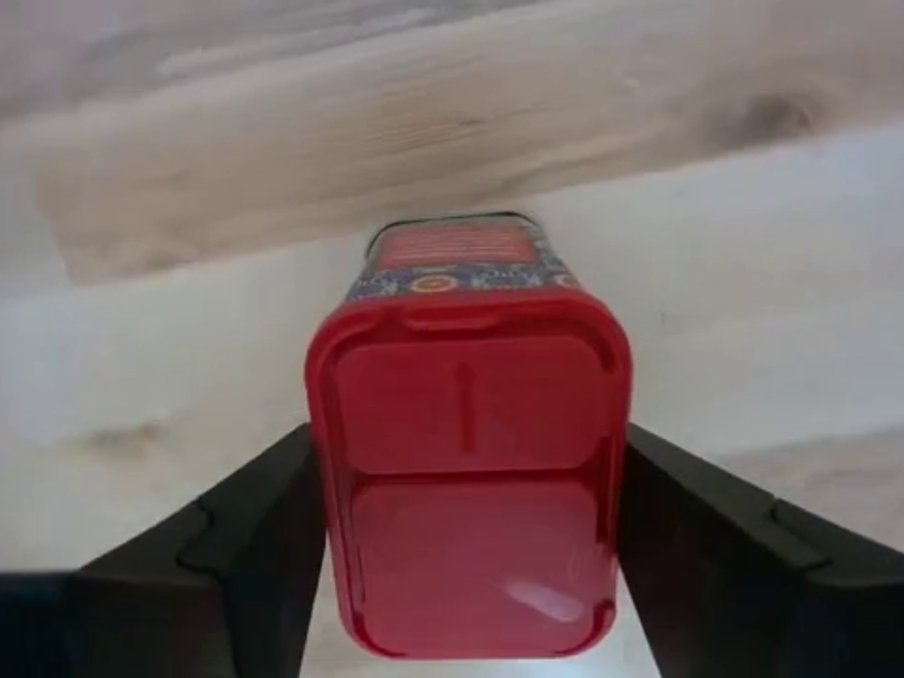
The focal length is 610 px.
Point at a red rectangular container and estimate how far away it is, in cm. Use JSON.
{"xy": [469, 368], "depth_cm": 8.4}
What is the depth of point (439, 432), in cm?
8.8
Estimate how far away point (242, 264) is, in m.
0.164
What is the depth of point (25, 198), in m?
0.158
